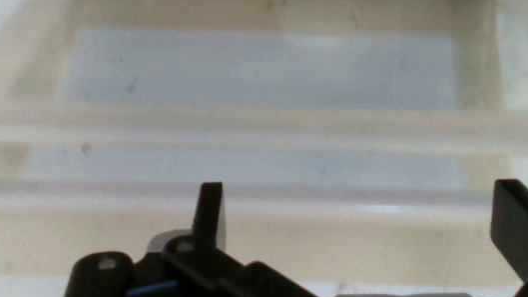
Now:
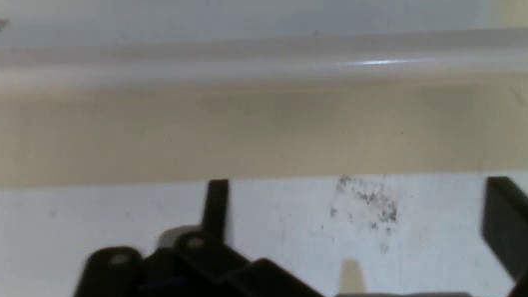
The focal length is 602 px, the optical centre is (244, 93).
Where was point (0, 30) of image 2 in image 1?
[86, 154]
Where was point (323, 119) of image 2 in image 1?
[330, 238]
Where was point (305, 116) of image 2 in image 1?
[317, 235]
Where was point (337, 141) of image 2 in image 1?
[341, 256]
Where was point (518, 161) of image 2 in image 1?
[479, 280]
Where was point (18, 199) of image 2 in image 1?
hidden
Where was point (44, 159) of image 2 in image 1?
hidden
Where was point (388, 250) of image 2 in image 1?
out of view
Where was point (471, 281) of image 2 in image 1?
out of view
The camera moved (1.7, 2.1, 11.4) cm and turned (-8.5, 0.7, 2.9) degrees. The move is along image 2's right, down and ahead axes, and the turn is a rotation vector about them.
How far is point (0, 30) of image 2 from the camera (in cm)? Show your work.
In image 1: (86, 154)
Lens distortion: small
With the camera's turn undone = (86, 154) rotated by (8.5, -0.7, -2.9) degrees = (80, 73)
Shift in x = 80 - 0 = 80 px
Pixels from centre = 80 - 244 = -164 px
Depth = (focal length * move right - pixels from centre * move ahead) / shift = (602 * 1.7 - (-164) * 11.4) / 80 = (1023.4 - (-1869.6)) / 80 = 2893 / 80 = 36.2 cm
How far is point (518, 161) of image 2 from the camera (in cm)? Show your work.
In image 1: (479, 280)
Lens distortion: small
With the camera's turn undone = (479, 280) rotated by (8.5, -0.7, -2.9) degrees = (470, 174)
Shift in x = 470 - 518 = -48 px
Pixels from centre = 470 - 244 = 226 px
Depth = (focal length * move right - pixels from centre * move ahead) / shift = (602 * 1.7 - 226 * 11.4) / (-48) = (1023.4 - 2576.4) / (-48) = -1553 / (-48) = 32.4 cm
